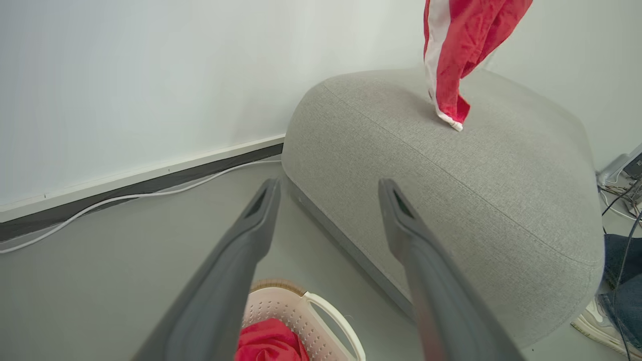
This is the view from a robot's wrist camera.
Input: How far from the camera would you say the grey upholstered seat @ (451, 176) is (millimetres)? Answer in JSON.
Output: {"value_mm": 320}
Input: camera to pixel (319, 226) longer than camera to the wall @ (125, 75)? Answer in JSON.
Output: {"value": true}
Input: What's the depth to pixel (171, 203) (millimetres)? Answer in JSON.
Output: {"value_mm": 487}
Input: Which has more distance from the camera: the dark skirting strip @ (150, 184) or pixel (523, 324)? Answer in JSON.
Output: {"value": "dark skirting strip @ (150, 184)"}
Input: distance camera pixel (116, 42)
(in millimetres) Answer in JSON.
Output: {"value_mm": 317}
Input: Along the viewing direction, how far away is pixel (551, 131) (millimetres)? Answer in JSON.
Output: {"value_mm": 452}
